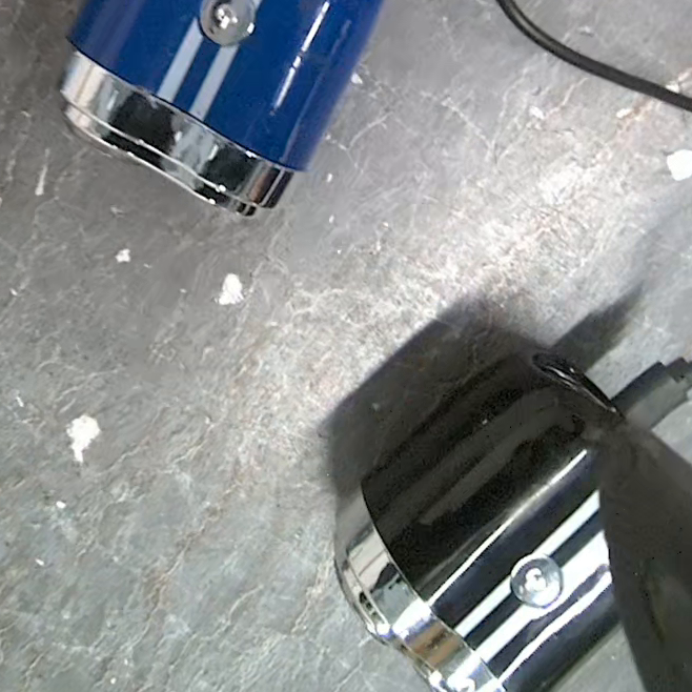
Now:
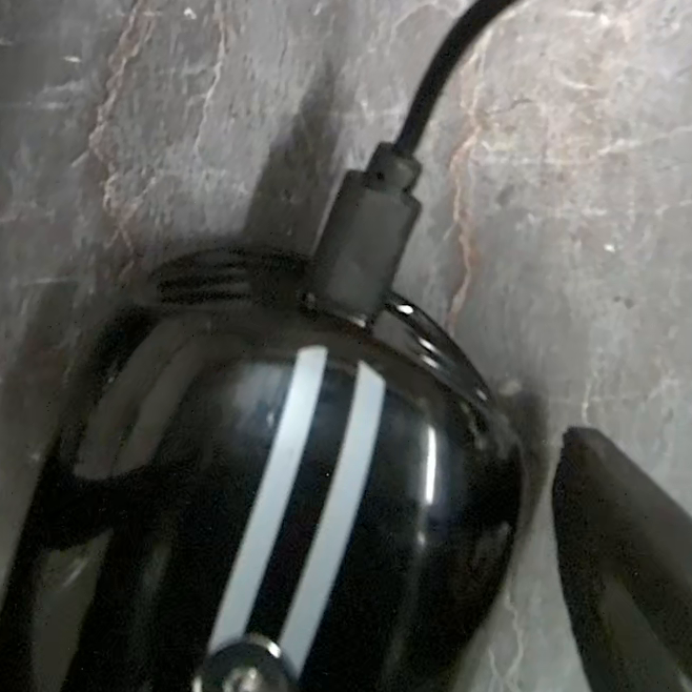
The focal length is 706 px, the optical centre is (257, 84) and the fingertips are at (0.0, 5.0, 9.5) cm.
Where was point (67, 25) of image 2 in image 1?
[522, 197]
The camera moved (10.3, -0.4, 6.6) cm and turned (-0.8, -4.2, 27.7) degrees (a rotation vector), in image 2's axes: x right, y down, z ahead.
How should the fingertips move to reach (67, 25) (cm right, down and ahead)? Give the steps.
Same point in image 1: (522, 197)
Lens distortion: small
Corrected for the turn = (522, 197) rotated by (0.8, 4.2, -27.7) degrees = (602, 38)
Disparity in x = 602 − 67 = 535 px
Pixels from centre = 602 − 257 = 345 px
Depth = (focal length × move right − pixels from centre × move ahead) / disparity = (706 × 10.3 − 345 × 6.6) / 535 = (7271.8 − 2277) / 535 = 4994.8 / 535 = 9.3 cm
Right of the camera = (x − centre x) × depth / focal length = (67 − 257) × 9.3 / 706 = -2.5 cm
Down from the camera = (y − centre y) × depth / focal length = (25 − 84) × 9.3 / 706 = -0.8 cm
From the fingertips = (right, down, depth) − fingertips = (-2.5, -0.8, 9.3) − (0.0, 5.0, 9.5) = (-2.5, -5.8, -0.2) cm
Between the fingers? no
